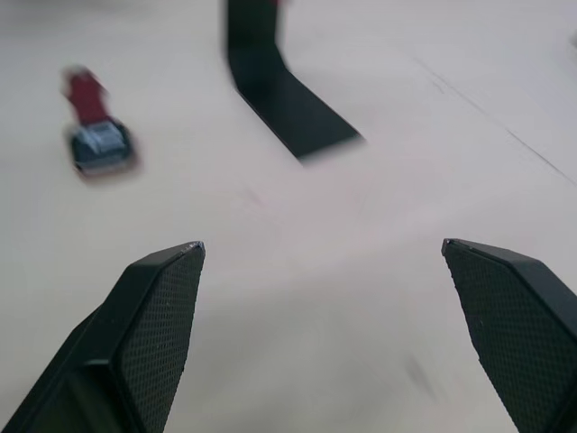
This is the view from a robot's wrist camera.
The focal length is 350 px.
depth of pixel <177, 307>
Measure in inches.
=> Its depth is about 3.2 inches.
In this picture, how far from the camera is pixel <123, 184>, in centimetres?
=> 20.8 centimetres.
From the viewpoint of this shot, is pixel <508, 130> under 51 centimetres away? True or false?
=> true
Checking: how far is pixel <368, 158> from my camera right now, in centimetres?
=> It's about 25.0 centimetres away.
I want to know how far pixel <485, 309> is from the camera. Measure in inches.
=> 3.2 inches.
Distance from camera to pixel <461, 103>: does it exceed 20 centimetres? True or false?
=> true
